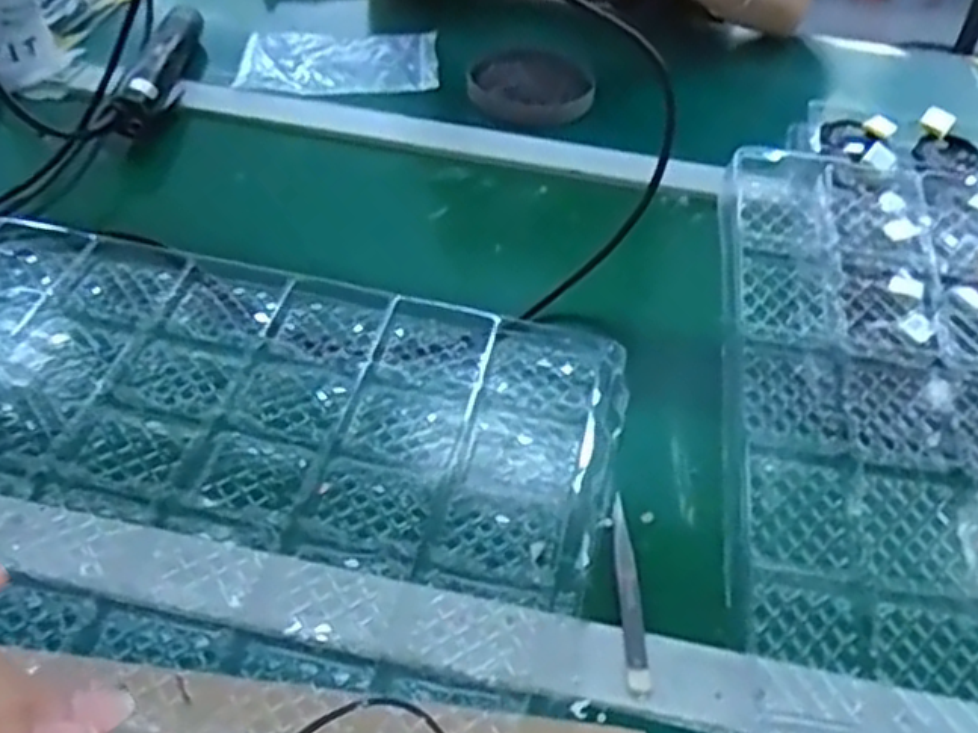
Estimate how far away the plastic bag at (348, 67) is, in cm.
86.9
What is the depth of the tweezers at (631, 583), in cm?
48.8
